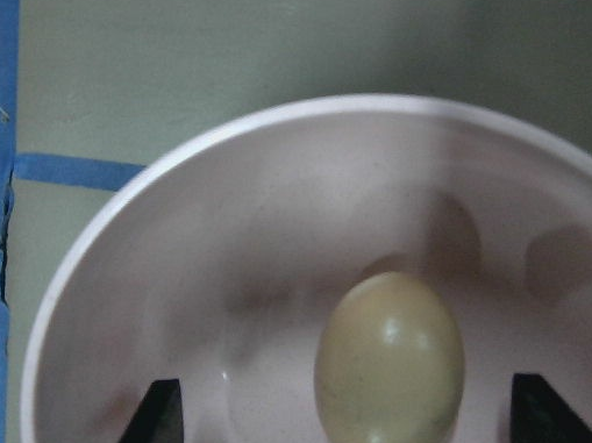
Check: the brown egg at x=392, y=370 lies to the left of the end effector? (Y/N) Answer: N
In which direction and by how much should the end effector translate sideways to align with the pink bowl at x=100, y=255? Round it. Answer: Left: 6 centimeters
